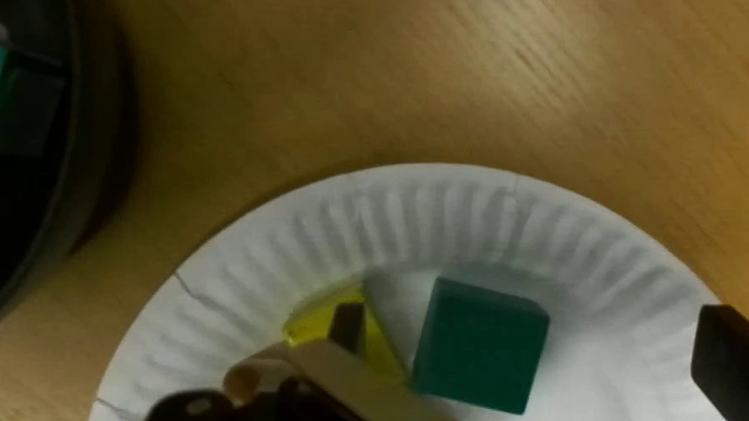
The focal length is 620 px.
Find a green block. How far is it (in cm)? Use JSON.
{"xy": [486, 326], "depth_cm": 18.2}
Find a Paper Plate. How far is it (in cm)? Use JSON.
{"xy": [390, 226], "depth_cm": 19.9}
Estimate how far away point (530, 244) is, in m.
0.20
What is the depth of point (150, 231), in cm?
20.3
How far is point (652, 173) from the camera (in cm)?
20.5
